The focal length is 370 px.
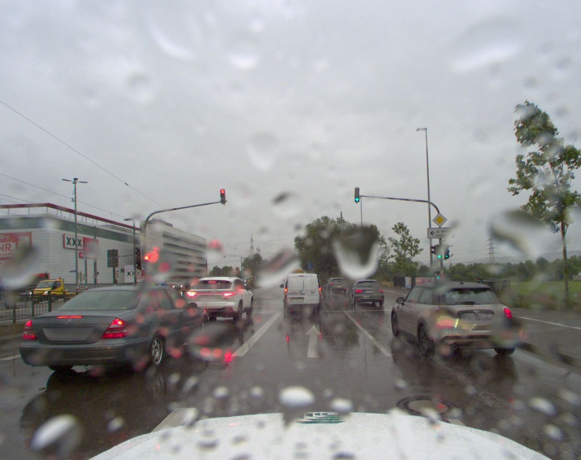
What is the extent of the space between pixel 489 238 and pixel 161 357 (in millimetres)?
18960

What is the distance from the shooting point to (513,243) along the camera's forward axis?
1945 centimetres

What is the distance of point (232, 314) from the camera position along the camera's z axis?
41.8 feet

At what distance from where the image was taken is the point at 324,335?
15.5 meters

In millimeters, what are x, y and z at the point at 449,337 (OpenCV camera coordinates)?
(2826, 1872, 6310)

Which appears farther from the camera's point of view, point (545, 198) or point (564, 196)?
point (545, 198)

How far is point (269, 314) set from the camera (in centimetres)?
1591

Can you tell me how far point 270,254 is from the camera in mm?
16232

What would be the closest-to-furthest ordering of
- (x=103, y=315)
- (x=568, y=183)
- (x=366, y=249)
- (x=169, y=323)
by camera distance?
1. (x=103, y=315)
2. (x=169, y=323)
3. (x=568, y=183)
4. (x=366, y=249)

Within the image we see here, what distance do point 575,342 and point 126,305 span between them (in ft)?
27.7

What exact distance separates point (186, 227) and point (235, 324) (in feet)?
11.9

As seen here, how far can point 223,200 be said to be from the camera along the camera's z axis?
71.7ft

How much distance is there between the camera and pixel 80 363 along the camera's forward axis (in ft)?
17.9

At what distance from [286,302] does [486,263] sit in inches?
464

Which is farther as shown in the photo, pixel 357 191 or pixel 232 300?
pixel 357 191

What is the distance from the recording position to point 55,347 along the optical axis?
544 centimetres

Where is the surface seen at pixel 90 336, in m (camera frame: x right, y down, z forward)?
(-2.96, 1.58, 5.55)

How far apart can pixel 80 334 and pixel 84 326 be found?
5.0 inches

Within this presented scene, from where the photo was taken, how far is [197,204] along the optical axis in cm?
2217

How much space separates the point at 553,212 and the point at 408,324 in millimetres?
10868

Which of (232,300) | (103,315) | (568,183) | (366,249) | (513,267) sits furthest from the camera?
(366,249)

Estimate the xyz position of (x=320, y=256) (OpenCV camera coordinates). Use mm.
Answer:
(6305, 5502, 76959)

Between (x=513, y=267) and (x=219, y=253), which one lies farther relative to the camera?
(x=513, y=267)
